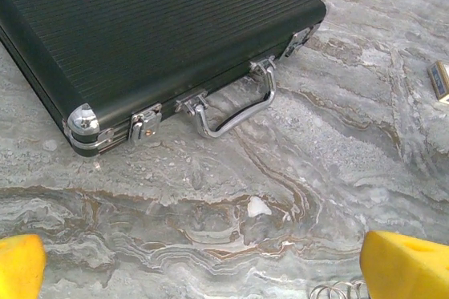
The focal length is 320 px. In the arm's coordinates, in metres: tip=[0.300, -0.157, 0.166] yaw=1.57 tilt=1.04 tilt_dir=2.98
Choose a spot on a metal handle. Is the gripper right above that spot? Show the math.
Metal handle: pixel (196, 106)
Where the gripper would land: (143, 297)
Error right in the picture ≈ 0.028 m
Error up in the picture ≈ 0.144 m
Picture right, in the arm's axes = (cos(yaw), sin(yaw)) = (cos(1.57), sin(1.57)) = (0.001, 1.000)
Picture up, in the arm's axes = (-sin(yaw), cos(yaw)) = (-1.000, 0.001)
Move = error right × picture right + error up × picture up = 0.028 × (0.001, 1.000) + 0.144 × (-1.000, 0.001) = (-0.144, 0.028) m
New position = tip + move = (0.300, -0.157) + (-0.144, 0.028) = (0.156, -0.129) m
Length of the move = √((-0.144)² + 0.028²) = 0.147 m
Lined up (within 0.02 m)? 0.147 ≥ 0.02, so no
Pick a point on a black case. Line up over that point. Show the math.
Black case: pixel (123, 31)
Where the gripper would land: (143, 297)
Error right in the picture ≈ -0.040 m
Error up in the picture ≈ 0.178 m
Picture right, in the arm's axes = (cos(yaw), sin(yaw)) = (cos(1.57), sin(1.57)) = (0.001, 1.000)
Picture up, in the arm's axes = (-sin(yaw), cos(yaw)) = (-1.000, 0.001)
Move = error right × picture right + error up × picture up = -0.040 × (0.001, 1.000) + 0.178 × (-1.000, 0.001) = (-0.178, -0.040) m
New position = tip + move = (0.300, -0.157) + (-0.178, -0.040) = (0.122, -0.197) m
Length of the move = √((-0.178)² + (-0.040)²) = 0.182 m
Lined up already (within 0.02 m)? 0.182 ≥ 0.02, so no
